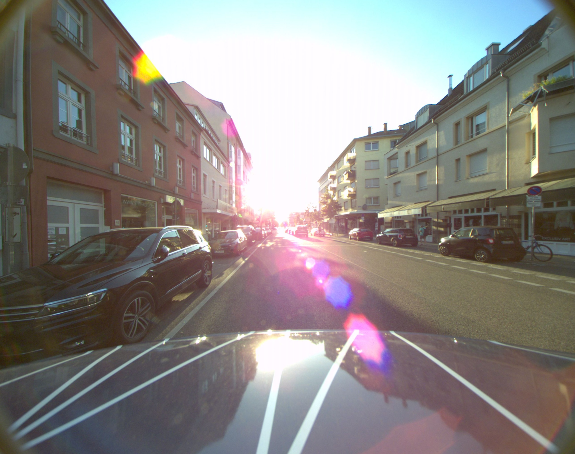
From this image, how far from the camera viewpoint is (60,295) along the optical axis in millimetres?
2267

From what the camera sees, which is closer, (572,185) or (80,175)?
(80,175)

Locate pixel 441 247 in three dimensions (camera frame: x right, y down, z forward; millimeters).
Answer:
(8170, 948, 10799)

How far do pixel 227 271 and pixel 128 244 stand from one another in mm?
4582

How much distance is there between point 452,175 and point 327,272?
15.1m

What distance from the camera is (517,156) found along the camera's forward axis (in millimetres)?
11291

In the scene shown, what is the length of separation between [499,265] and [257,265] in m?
10.3

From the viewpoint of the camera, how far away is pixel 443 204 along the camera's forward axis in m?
15.1

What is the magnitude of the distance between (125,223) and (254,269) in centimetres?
669

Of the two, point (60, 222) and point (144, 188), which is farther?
point (144, 188)

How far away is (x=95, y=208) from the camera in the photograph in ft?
24.8

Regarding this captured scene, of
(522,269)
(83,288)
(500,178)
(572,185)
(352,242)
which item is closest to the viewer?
(83,288)

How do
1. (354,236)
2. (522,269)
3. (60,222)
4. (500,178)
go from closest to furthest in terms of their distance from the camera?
(60,222) < (522,269) < (500,178) < (354,236)

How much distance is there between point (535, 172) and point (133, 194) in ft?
63.4

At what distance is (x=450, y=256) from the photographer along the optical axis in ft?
33.6

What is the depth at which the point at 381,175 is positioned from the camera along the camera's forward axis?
1317 inches

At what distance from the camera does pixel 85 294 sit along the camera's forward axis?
7.79 ft

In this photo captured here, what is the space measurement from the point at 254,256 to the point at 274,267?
11.7 feet

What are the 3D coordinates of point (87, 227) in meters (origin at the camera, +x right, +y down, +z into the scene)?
(-7.28, -0.06, 7.32)

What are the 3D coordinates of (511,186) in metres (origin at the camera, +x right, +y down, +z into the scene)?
(12.78, -2.48, 11.57)

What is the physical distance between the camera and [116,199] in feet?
26.9

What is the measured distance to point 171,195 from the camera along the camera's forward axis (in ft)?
40.0

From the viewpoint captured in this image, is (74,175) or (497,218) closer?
(74,175)
